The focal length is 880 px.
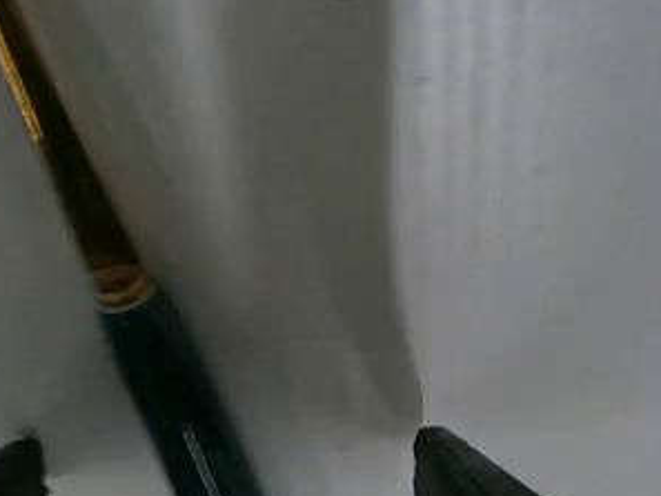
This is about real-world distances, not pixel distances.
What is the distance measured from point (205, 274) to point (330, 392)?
0.032 m

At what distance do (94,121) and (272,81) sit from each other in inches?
0.93

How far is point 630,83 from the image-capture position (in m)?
0.124

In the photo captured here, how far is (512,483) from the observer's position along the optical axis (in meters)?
0.114

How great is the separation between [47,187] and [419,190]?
0.170ft

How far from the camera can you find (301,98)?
0.118 metres

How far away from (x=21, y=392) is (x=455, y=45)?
0.084m

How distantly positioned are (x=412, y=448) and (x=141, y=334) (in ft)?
0.190

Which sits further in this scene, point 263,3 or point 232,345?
point 232,345

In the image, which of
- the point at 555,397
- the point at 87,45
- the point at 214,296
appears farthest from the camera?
the point at 555,397

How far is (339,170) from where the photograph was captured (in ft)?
0.408

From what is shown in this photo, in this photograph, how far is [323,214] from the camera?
5.03 inches

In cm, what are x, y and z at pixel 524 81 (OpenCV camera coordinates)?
(2.5, -2.2, 12.1)

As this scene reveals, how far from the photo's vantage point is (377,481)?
0.159 meters

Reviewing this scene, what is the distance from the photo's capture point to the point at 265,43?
0.113 m

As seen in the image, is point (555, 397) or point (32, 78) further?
point (555, 397)

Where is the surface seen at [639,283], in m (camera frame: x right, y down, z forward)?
(0.049, 0.006, 0.143)

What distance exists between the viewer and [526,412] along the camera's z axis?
0.155 metres

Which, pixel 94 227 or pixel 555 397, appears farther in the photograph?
pixel 555 397

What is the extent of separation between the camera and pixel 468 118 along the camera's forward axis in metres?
0.123

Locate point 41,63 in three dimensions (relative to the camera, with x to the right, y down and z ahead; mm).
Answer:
(-36, -23, 109)

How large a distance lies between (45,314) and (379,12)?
0.065 metres

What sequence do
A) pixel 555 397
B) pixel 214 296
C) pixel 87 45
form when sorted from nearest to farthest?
pixel 87 45 → pixel 214 296 → pixel 555 397
